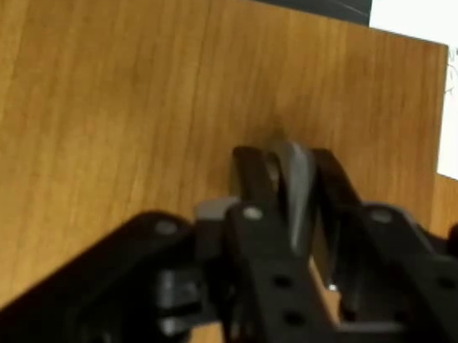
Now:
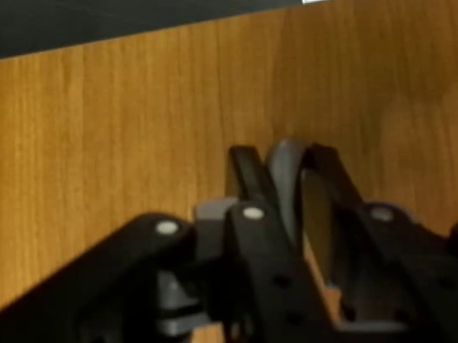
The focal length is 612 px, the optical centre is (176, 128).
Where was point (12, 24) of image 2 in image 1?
out of view
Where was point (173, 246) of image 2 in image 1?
on the gripper
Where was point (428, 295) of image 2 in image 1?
on the gripper
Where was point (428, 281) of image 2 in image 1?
on the gripper
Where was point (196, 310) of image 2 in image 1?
on the gripper
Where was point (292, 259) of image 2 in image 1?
on the gripper
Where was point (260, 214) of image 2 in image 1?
on the gripper
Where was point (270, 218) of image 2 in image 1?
on the gripper
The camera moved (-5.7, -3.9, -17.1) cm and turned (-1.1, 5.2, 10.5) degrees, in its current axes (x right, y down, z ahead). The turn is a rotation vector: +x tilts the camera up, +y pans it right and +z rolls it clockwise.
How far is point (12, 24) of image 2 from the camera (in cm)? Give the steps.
Match in image 1: out of view, so can't triangulate
Estimated depth ≈ 75.2 cm
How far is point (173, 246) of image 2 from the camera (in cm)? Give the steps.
Match in image 1: it moves with the camera, so can't triangulate
Estimated depth ≈ 11.4 cm
